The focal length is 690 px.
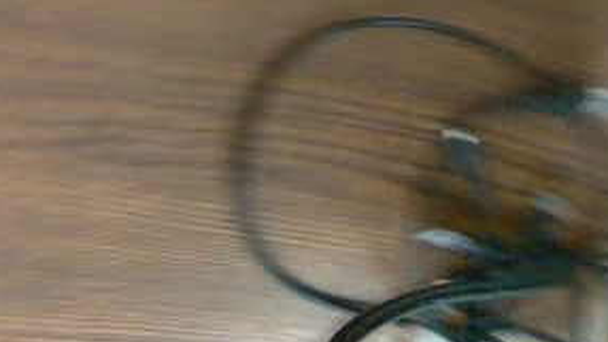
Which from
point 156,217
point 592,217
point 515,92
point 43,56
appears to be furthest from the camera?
point 592,217

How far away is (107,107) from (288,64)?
0.217 ft

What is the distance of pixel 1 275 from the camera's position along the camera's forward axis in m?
0.23

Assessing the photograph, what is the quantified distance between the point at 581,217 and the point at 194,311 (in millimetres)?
185

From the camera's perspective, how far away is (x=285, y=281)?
269 millimetres

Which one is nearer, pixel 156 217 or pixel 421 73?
pixel 156 217

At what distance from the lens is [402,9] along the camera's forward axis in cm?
27.0

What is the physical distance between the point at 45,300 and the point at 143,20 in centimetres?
10.1

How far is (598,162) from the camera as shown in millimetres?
319

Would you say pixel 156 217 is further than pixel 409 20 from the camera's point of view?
No

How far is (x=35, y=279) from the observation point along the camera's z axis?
0.773ft

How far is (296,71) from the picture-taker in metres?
0.26

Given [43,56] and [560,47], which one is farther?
[560,47]

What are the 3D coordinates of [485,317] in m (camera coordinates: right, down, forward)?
(0.082, 0.066, 0.308)

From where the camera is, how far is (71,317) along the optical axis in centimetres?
24.2

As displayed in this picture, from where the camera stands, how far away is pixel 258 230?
0.26 metres

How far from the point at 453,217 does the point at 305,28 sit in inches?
4.07

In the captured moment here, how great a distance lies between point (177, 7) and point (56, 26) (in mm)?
40

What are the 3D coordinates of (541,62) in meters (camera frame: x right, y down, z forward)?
(0.104, -0.047, 0.298)

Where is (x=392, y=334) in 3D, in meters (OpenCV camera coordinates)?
(0.038, 0.069, 0.291)

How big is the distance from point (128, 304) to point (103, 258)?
0.02 meters

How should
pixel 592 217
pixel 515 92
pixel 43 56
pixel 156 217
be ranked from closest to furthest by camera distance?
pixel 43 56 → pixel 156 217 → pixel 515 92 → pixel 592 217

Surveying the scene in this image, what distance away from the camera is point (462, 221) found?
0.30 m
